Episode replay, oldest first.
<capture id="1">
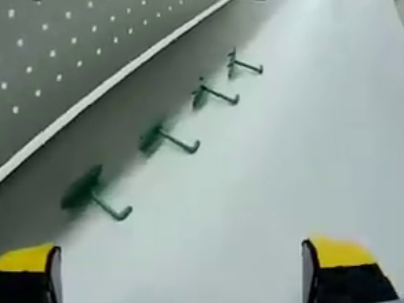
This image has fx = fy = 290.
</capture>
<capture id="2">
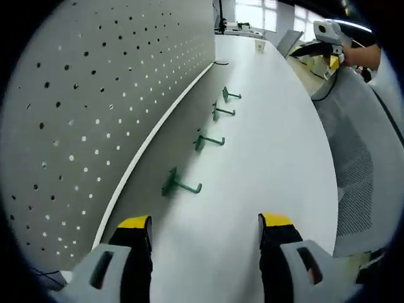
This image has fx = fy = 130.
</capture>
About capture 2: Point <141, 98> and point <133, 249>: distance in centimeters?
19.3 cm
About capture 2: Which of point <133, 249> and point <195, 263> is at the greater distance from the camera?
point <195, 263>
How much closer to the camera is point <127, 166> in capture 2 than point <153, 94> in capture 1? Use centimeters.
11.8 cm
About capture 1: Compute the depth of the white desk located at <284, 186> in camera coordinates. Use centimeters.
23.5 cm
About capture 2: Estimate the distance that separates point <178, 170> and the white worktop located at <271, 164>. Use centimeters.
14.0 cm
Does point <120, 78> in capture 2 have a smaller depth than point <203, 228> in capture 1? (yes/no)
yes
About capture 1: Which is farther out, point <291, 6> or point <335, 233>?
point <291, 6>
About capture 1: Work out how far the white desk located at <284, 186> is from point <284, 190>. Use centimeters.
0.4 cm
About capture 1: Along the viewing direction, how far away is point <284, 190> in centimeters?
23.3 cm
